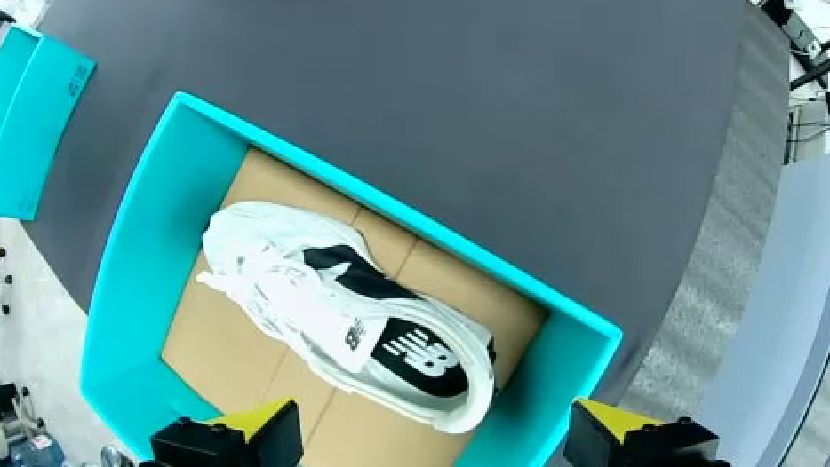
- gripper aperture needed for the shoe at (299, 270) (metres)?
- About 0.090 metres across.
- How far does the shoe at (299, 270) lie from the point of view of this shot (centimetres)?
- Roughly 26.2 centimetres from the viewpoint.
